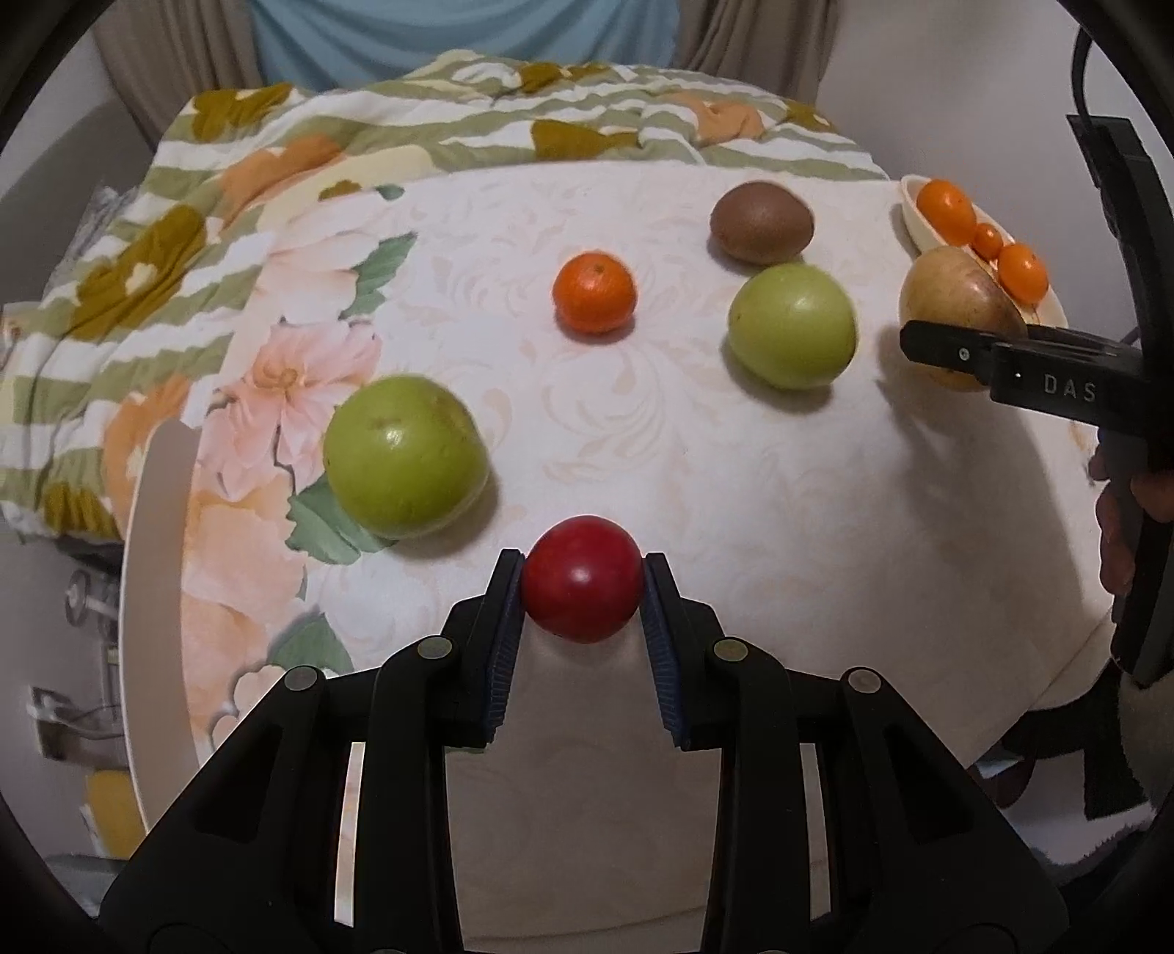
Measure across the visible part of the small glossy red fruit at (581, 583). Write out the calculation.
Physical span ≈ 3.4 cm
Opposite edges: (557, 636), (611, 521)
Span in pixels = √((611 - 557)² + (636 - 521)²) = 127 px
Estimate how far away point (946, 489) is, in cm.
16.6
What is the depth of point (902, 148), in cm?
72.9
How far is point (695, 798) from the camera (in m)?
0.111
